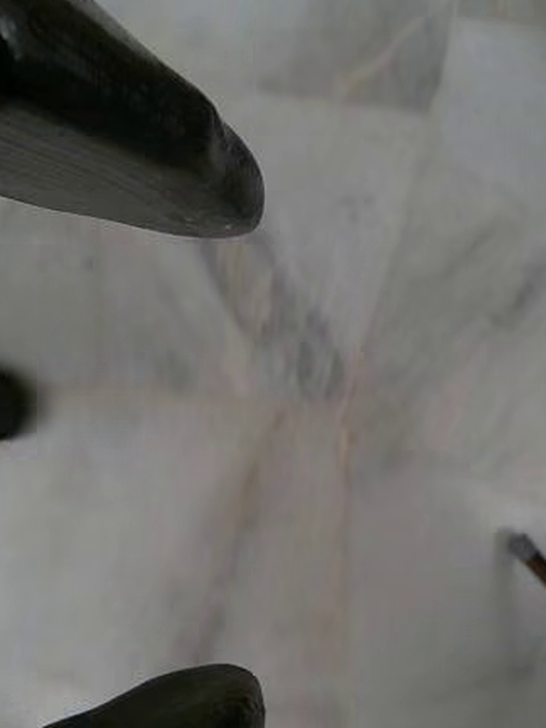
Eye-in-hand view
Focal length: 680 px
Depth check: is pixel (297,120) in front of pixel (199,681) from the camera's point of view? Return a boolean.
False
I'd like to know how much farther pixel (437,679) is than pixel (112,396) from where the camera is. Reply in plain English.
Depth difference is 4.6 inches.
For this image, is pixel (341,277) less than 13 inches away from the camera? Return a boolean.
False
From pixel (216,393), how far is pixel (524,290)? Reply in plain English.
Close to 14.8 inches.
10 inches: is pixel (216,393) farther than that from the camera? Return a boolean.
True
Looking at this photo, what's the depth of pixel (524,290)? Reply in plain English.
30.3 inches, roughly.
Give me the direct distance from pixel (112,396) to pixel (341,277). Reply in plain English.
Best guess: 10.5 inches.
